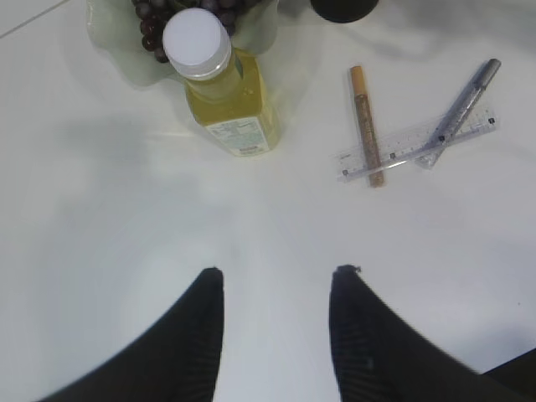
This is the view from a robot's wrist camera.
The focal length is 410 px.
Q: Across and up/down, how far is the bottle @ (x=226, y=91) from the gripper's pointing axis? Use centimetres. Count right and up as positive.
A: (-3.3, 3.1)
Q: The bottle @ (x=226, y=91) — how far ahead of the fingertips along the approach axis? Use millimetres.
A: 195
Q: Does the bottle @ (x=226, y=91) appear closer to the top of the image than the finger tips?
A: yes
